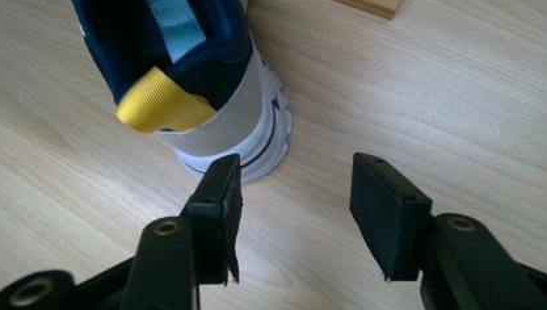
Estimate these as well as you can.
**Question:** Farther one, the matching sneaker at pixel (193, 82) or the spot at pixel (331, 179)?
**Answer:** The spot at pixel (331, 179).

